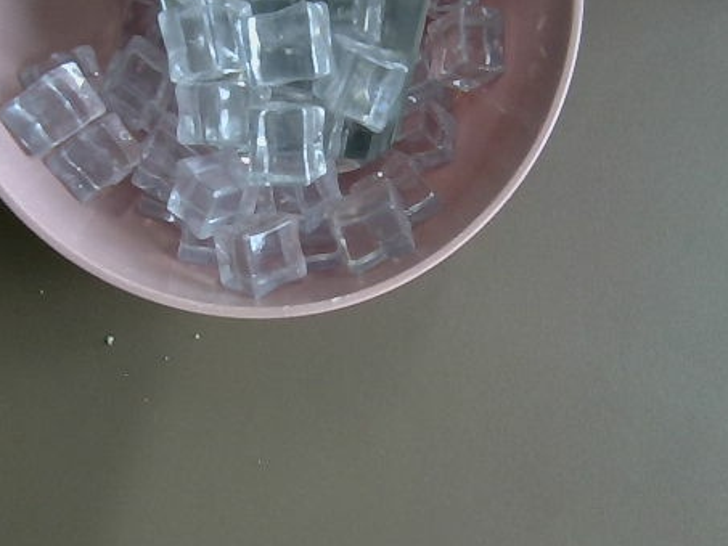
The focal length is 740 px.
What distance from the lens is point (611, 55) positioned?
1.113 ft

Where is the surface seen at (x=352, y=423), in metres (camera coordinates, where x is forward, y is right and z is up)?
(0.330, -0.005, -0.067)

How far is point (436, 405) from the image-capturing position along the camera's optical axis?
1.095ft

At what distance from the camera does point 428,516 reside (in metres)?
0.335

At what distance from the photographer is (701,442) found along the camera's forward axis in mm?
348

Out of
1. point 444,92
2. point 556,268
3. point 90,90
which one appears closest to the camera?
point 90,90

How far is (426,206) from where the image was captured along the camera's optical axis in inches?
10.31

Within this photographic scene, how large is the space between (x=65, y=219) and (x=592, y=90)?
23.1cm

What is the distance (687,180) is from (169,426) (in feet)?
0.836

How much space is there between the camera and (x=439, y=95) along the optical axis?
0.285 meters

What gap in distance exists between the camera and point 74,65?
9.90 inches

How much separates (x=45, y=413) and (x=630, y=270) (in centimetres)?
26.7

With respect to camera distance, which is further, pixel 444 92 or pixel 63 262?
pixel 63 262

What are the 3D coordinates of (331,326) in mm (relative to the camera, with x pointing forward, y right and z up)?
(328, -14, -24)

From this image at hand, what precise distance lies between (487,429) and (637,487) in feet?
0.245

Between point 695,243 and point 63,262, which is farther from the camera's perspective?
point 695,243

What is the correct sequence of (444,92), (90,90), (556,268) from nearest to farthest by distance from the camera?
(90,90), (444,92), (556,268)

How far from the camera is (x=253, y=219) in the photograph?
0.248 m

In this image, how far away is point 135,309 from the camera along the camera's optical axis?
0.318 m

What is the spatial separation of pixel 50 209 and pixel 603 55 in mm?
243

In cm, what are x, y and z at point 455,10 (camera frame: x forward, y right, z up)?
(27.6, 3.3, 9.5)

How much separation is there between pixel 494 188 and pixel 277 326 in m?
0.125
